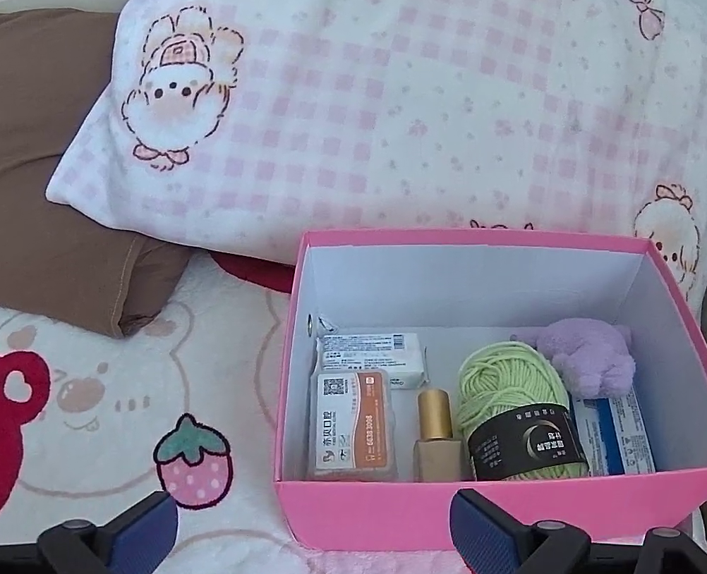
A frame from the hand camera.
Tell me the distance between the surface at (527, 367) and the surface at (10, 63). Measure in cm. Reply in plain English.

~59.4 cm

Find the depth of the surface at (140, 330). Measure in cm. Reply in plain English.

It's 45.5 cm away.

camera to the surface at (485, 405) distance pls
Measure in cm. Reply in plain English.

About 32.5 cm from the camera.

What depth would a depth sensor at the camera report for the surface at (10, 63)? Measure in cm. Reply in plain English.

The camera is 46.0 cm from the surface at (10, 63).

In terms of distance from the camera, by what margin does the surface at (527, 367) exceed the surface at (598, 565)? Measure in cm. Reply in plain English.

The gap is 25.5 cm.

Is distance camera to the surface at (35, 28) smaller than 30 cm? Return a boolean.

False

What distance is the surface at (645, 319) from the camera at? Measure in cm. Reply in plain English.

Its depth is about 38.5 cm.

